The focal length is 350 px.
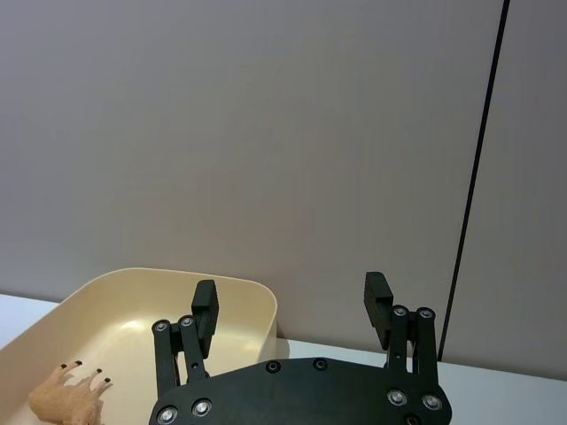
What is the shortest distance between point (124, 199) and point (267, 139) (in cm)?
19.7

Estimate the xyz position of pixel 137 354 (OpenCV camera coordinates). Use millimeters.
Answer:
(-173, 172, 420)

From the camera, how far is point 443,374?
0.375 meters

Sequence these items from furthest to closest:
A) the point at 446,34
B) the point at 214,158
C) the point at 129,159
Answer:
the point at 129,159, the point at 214,158, the point at 446,34

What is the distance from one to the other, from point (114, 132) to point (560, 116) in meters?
0.398

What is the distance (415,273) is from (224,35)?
0.285 metres

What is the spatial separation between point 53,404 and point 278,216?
0.288 m

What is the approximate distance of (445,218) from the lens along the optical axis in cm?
31.4

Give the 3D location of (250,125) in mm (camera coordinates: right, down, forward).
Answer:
(-28, -81, 321)

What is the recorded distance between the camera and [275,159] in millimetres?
332

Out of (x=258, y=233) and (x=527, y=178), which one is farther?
(x=258, y=233)

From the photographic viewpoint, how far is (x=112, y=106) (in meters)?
0.348

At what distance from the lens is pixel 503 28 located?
253mm

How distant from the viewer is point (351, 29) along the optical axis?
270 millimetres

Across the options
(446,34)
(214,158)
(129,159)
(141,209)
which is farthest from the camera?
(141,209)

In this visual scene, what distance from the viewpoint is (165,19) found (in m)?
0.299

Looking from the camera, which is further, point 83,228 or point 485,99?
point 83,228

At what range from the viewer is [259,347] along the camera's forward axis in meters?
0.416

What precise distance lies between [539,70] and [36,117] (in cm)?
47.1

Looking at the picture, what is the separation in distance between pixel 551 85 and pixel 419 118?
92 mm

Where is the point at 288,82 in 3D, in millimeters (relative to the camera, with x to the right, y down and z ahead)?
(6, -111, 297)

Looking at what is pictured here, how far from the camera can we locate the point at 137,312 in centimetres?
46.3

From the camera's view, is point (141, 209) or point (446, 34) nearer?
point (446, 34)
